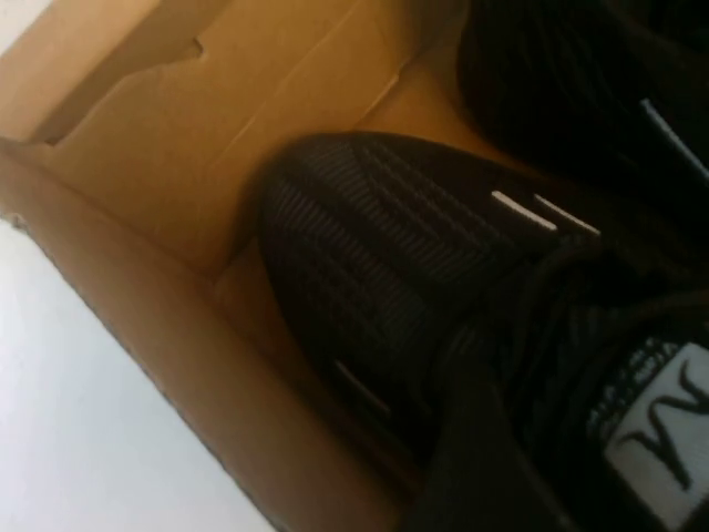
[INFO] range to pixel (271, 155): 245 mm
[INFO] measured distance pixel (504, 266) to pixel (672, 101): 65 mm
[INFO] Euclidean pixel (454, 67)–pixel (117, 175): 141 mm
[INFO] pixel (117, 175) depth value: 199 mm
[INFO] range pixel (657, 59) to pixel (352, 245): 100 mm
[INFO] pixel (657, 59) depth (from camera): 184 mm
